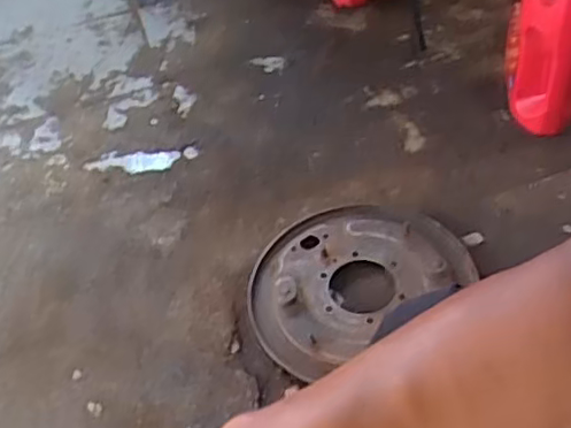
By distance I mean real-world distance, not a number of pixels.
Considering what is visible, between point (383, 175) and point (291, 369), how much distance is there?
328 millimetres

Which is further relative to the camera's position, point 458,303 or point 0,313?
point 0,313

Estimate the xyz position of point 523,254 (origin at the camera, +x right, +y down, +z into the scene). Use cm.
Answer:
(31.4, 5.4, 95.2)

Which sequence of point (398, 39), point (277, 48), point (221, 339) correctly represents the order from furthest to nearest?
point (277, 48) > point (398, 39) > point (221, 339)

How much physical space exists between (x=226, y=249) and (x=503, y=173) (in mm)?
407

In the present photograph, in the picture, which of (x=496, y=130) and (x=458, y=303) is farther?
(x=496, y=130)

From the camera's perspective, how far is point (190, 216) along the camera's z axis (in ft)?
3.57

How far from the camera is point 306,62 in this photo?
4.223ft

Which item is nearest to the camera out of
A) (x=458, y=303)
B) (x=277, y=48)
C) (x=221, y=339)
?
(x=458, y=303)

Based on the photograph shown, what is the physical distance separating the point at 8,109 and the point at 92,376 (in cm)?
63.8

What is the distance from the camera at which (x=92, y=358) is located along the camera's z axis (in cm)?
95.1

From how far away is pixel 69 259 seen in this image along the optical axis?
106.7 cm

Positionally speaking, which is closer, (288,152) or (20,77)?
(288,152)

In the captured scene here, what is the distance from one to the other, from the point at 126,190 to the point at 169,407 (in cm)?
39.5

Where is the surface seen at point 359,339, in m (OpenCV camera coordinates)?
(0.090, 0.154, 0.888)

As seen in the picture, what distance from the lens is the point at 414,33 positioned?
1177 millimetres

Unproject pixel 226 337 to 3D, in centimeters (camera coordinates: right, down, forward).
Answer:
(-7.7, 16.1, 95.1)

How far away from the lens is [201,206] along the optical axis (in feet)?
3.61

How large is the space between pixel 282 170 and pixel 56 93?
0.53 meters

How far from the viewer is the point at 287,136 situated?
3.758 feet

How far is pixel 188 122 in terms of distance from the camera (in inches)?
48.57

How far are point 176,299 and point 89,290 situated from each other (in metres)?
0.13

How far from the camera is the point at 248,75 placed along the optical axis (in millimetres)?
1278
